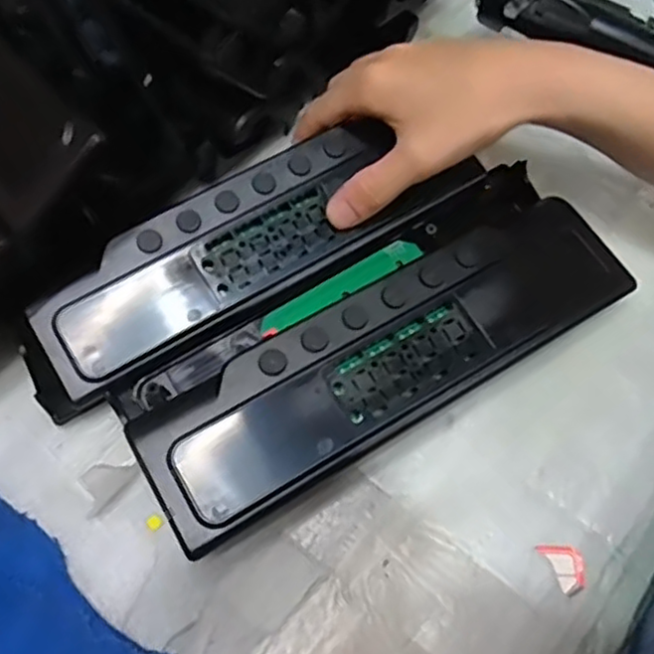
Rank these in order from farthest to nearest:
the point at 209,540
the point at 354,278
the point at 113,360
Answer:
the point at 354,278 > the point at 113,360 > the point at 209,540

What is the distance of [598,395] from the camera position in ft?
1.088

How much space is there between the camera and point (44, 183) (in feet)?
0.948

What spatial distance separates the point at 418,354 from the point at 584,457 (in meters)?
0.093

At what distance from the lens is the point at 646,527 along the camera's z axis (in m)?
0.307

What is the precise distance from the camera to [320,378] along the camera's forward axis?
0.299 m

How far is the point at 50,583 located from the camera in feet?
0.954

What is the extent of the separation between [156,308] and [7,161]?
0.301ft

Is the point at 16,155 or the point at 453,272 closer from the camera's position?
the point at 16,155

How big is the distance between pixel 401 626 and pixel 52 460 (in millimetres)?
175

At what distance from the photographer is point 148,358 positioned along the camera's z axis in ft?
1.064

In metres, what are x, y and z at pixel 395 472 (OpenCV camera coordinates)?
(0.032, 0.068, 0.317)

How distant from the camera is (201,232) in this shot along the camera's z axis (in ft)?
1.104

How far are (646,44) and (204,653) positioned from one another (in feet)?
1.290

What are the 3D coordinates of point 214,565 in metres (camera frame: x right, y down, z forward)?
(-0.050, 0.105, 0.300)

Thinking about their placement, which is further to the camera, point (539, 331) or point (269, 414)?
point (539, 331)

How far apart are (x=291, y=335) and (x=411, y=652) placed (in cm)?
14.0

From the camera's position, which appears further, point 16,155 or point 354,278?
point 354,278

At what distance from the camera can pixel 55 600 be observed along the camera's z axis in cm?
28.8

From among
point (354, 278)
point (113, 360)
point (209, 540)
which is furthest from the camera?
point (354, 278)

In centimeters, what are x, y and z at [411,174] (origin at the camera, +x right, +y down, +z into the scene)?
(4.0, -7.3, 32.1)

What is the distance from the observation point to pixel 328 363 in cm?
30.3

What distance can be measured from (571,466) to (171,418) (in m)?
0.183
